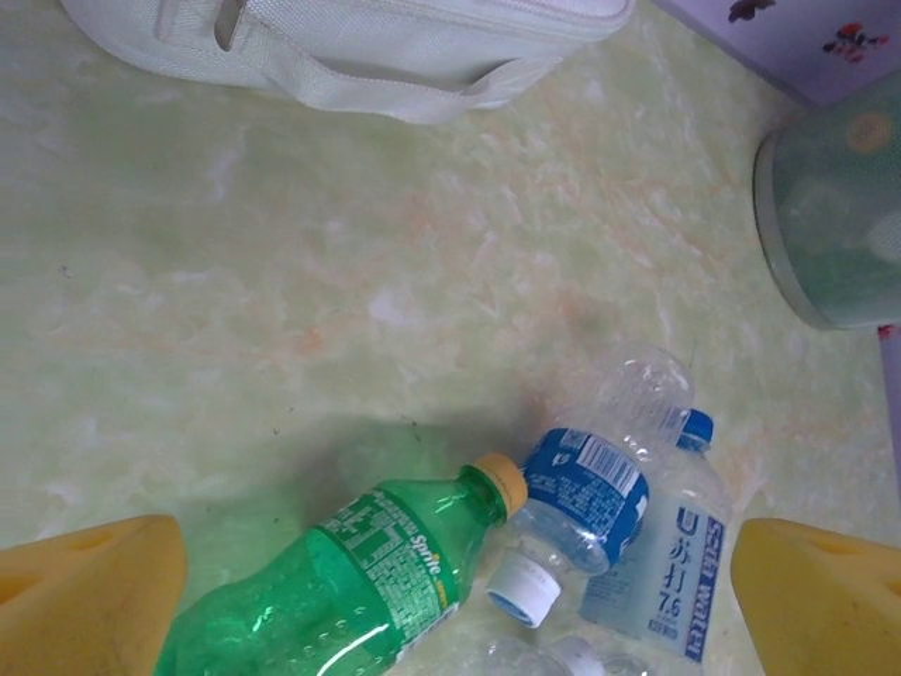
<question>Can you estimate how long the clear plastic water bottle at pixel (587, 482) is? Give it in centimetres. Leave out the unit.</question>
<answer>16.4</answer>
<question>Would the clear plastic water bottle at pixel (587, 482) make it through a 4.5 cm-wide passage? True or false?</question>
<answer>false</answer>
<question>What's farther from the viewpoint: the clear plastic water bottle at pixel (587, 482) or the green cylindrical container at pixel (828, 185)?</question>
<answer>green cylindrical container</answer>
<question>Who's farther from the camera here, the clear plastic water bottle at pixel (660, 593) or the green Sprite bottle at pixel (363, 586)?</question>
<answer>clear plastic water bottle</answer>
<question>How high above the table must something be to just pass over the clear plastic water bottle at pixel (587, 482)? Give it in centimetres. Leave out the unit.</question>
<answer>6.4</answer>
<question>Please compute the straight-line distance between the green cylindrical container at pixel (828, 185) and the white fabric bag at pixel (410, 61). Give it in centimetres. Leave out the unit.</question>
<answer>39.1</answer>
